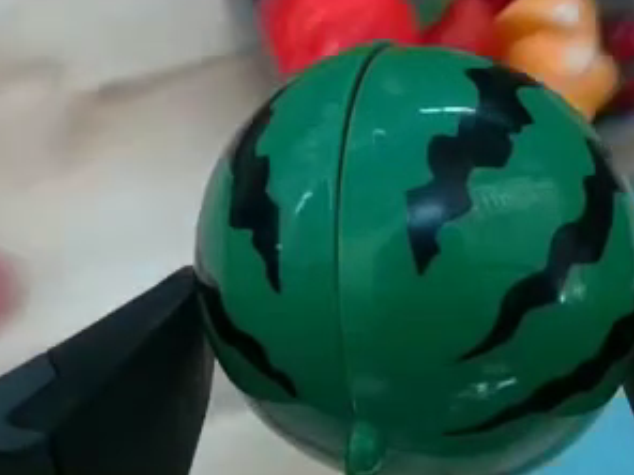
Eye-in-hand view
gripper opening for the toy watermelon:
57 mm
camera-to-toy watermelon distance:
76 mm
